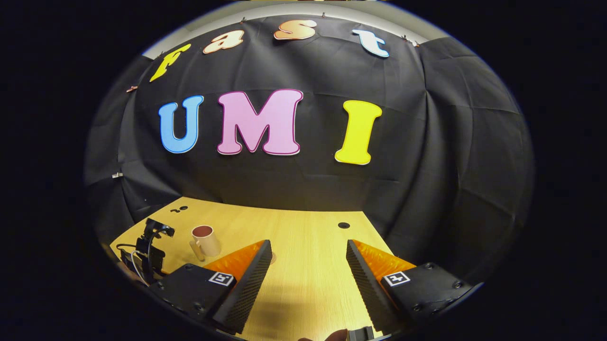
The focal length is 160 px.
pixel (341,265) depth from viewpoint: 371 millimeters
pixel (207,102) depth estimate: 508 millimeters
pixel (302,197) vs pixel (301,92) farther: pixel (302,197)
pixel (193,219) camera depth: 551 millimeters
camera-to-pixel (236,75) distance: 476 millimeters
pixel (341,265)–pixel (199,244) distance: 433 millimeters
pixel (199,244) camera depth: 331 millimeters
